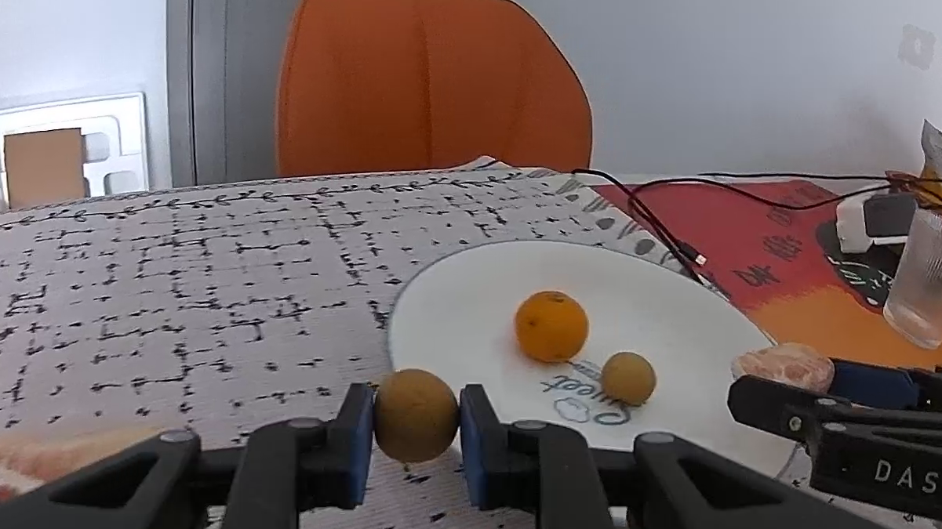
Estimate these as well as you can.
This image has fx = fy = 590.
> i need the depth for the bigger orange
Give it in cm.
28.3 centimeters, roughly.
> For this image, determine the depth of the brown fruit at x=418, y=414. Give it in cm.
The brown fruit at x=418, y=414 sits about 13.6 centimeters away.
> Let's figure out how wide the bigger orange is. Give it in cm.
About 3.8 centimeters across.
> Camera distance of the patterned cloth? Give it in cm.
Estimated at 31.0 centimeters.
